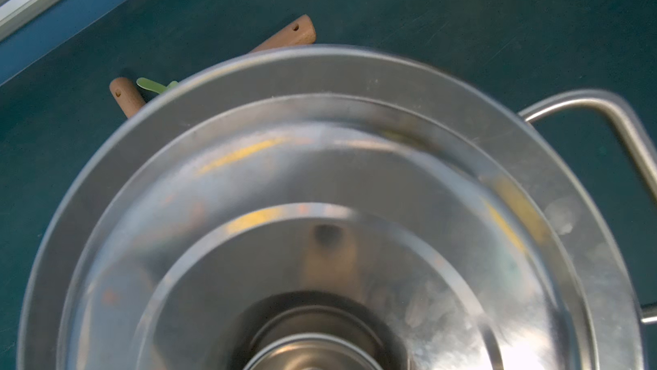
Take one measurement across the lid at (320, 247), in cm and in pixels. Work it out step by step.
Physical size ≈ 24.3 cm
Edges: (41, 247), (615, 247)
Apparent size = 615 - 41 = 574 px
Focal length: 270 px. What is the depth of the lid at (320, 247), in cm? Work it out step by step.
Distance from the camera = focal length · physical size / apparent size = 270 · 24.3 / 574 = 11.4 cm
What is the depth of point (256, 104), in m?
0.107
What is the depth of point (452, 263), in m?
0.108
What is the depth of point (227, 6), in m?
0.289
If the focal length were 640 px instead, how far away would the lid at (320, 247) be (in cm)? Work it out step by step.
Distance from the camera = focal length · physical size / apparent size = 640 · 24.3 / 574 = 27.1 cm
